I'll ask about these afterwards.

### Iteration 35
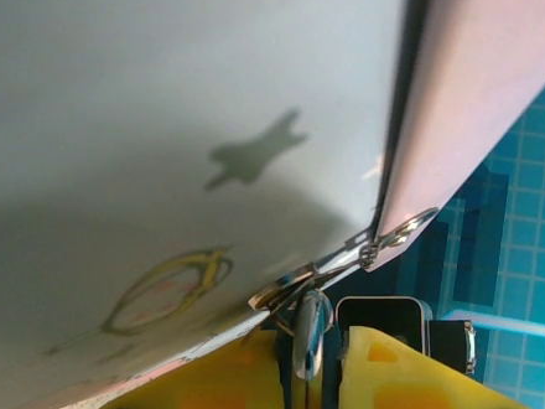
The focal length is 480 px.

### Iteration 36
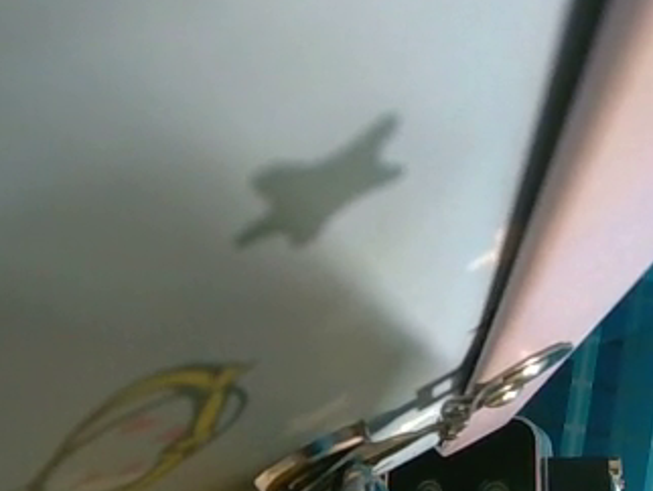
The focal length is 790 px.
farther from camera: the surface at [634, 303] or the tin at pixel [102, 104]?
the surface at [634, 303]
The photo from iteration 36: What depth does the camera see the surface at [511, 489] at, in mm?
203 millimeters
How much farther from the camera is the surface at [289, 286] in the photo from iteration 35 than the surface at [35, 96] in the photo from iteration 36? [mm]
55 millimeters
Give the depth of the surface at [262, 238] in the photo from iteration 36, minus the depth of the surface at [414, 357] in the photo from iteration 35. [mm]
-35 millimeters
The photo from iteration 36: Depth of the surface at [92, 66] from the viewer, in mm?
29 millimeters
